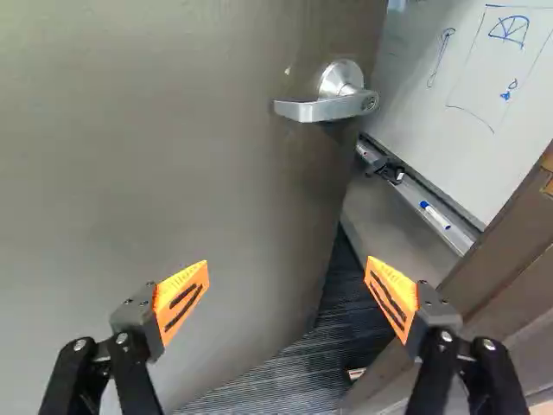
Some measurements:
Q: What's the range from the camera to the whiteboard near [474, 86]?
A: Around 19.7 in.
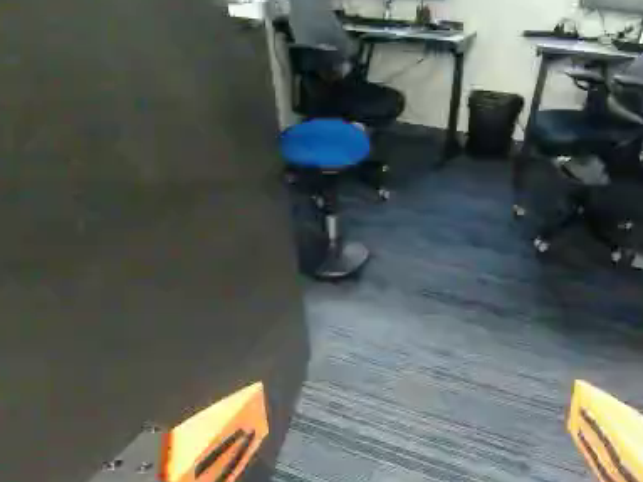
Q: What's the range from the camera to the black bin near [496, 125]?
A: Around 107.3 in.
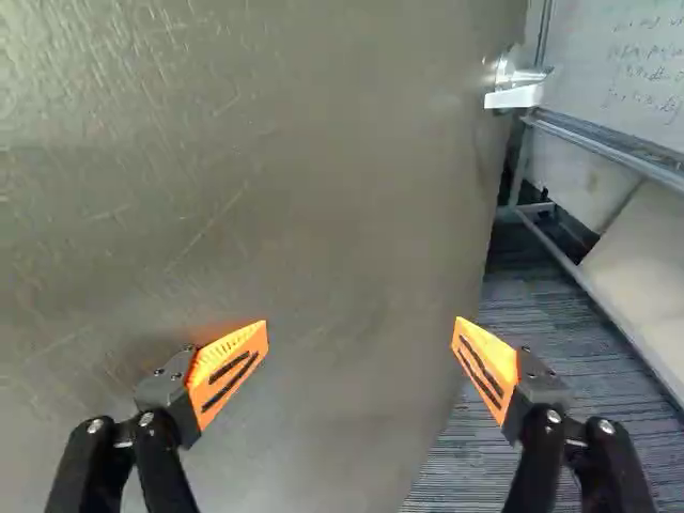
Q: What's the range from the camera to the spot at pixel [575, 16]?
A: Around 39.0 in.
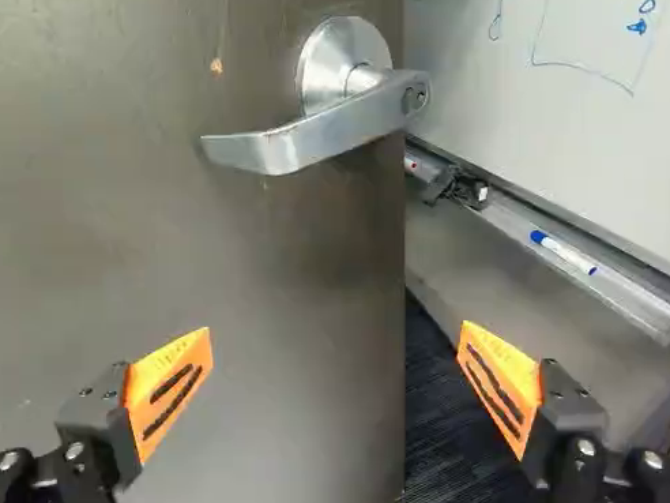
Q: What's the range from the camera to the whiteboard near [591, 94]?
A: Around 18.8 in.
